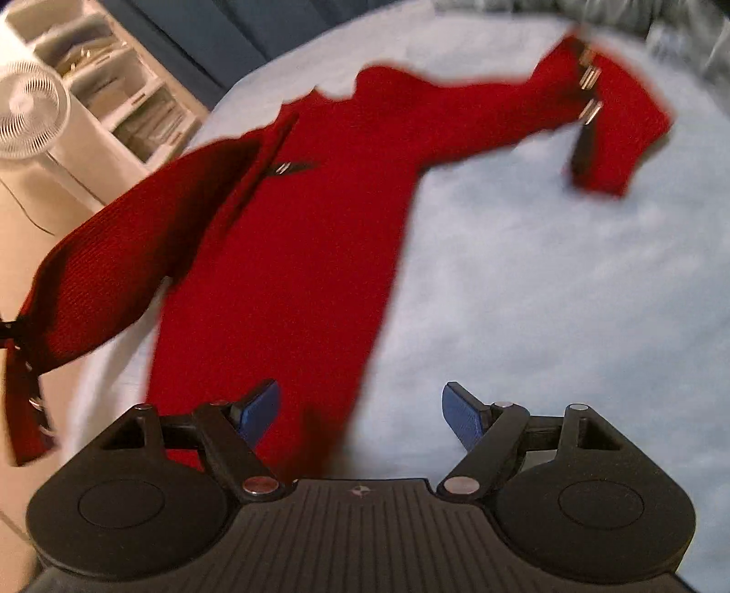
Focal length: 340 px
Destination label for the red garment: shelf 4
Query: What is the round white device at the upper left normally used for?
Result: Blowing air to cool people
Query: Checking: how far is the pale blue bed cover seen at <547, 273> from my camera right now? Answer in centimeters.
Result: Approximately 20.7 centimeters
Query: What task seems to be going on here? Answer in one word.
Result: Folding
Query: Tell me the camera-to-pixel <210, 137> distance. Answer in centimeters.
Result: Approximately 84.8 centimeters
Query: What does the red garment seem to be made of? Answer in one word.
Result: Fabric
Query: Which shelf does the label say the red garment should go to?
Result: Shelf 4
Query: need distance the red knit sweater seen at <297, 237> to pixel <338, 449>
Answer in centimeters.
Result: Approximately 19.8 centimeters
